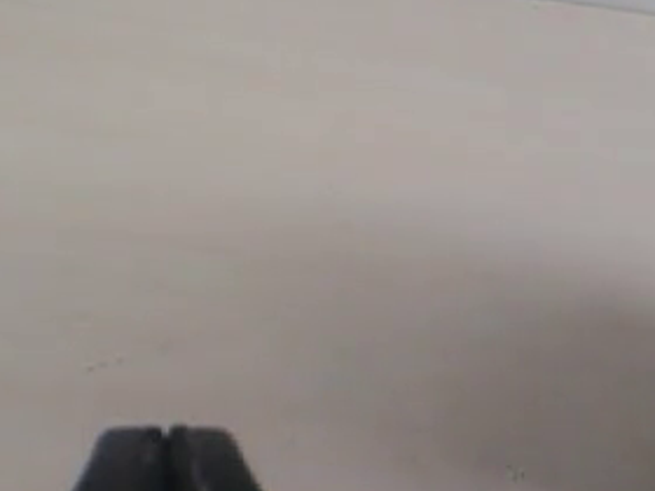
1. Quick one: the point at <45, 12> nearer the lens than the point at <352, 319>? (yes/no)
no
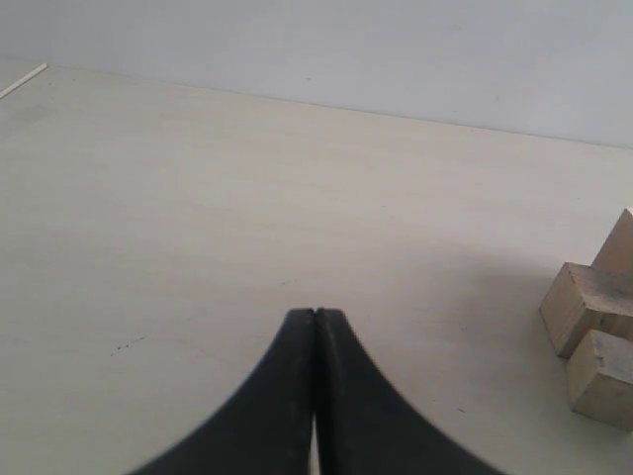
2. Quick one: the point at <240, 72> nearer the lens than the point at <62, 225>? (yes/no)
no
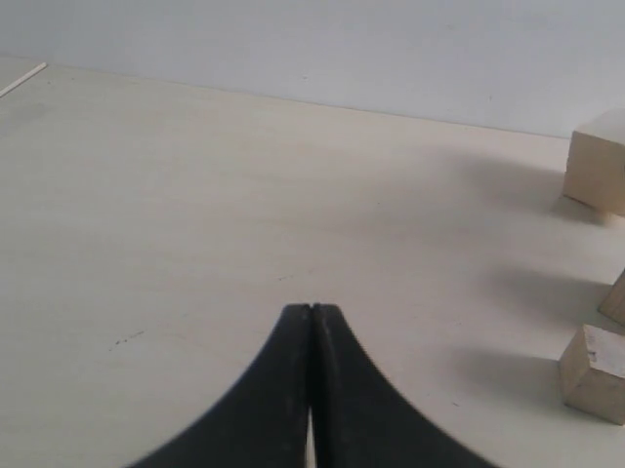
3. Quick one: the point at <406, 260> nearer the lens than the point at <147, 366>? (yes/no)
no
